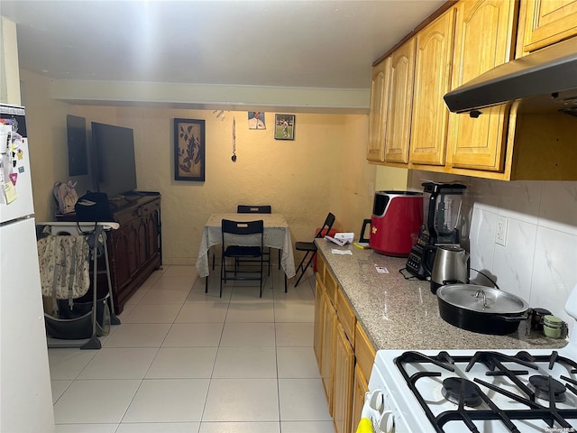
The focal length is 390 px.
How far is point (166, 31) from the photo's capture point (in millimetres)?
1958

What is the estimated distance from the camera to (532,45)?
1105 mm

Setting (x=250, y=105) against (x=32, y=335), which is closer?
(x=32, y=335)

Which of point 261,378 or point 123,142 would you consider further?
point 123,142

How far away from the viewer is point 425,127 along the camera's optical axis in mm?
1779

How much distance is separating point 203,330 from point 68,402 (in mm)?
1187

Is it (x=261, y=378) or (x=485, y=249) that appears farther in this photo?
(x=261, y=378)

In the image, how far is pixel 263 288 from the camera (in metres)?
4.50

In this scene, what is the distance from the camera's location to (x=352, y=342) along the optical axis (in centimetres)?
168

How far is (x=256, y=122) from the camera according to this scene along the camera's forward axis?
5207 millimetres

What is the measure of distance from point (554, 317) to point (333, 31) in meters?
1.55

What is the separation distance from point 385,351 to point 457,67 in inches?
42.8

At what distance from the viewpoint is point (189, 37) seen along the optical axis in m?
2.06

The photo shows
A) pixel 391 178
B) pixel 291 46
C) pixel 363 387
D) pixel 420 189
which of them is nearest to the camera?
pixel 363 387

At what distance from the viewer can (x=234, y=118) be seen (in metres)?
5.17

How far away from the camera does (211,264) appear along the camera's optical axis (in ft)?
17.1

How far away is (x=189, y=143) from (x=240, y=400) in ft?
11.9

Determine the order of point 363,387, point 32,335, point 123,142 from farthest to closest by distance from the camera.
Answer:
point 123,142, point 32,335, point 363,387

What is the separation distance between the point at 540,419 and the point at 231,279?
12.0ft

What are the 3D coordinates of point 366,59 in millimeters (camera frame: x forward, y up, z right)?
(2469, 987, 492)

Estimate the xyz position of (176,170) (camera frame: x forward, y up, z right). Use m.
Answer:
(5.27, 0.61, -1.51)

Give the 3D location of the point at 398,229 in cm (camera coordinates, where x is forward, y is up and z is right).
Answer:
(233, -8, 65)

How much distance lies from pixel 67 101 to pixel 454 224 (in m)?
3.31
